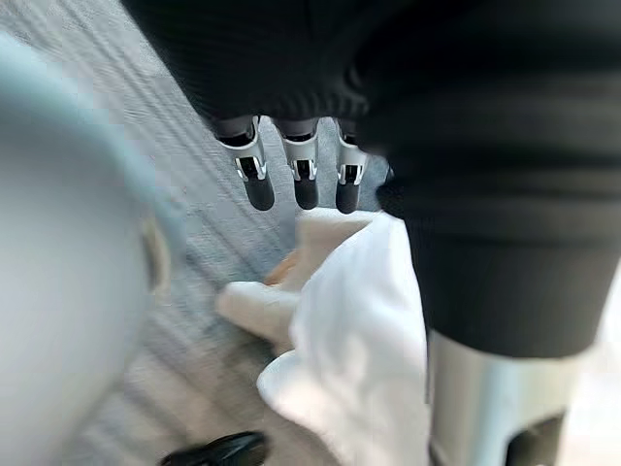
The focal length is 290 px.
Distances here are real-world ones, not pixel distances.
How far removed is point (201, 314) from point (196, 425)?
195 millimetres

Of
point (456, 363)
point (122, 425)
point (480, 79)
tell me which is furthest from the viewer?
point (122, 425)

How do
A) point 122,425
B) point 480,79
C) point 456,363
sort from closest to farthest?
1. point 480,79
2. point 456,363
3. point 122,425

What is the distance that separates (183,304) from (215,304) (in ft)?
0.176

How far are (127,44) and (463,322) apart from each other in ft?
2.098

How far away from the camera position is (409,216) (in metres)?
0.067

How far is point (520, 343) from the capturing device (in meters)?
0.062

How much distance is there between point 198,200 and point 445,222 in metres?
0.536

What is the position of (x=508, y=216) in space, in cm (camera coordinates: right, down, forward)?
(3.4, -0.5, 5.3)

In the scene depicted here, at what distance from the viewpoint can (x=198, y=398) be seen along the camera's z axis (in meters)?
0.525

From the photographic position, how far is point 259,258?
578 millimetres

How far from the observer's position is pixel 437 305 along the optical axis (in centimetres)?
7.1

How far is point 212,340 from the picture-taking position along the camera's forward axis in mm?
538

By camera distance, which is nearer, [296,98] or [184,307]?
[296,98]

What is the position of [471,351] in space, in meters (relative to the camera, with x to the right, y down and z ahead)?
(0.035, 0.025, 0.067)

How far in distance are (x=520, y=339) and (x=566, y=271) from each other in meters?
0.017

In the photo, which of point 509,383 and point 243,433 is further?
point 243,433

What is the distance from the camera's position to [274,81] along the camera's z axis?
0.073 m

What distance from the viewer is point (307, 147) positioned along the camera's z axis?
146 millimetres

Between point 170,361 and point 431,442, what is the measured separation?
53.6 centimetres

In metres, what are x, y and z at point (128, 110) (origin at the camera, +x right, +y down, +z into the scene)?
(-0.314, -0.218, 0.486)

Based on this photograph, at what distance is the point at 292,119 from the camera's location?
89 millimetres

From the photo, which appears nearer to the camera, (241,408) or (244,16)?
(244,16)
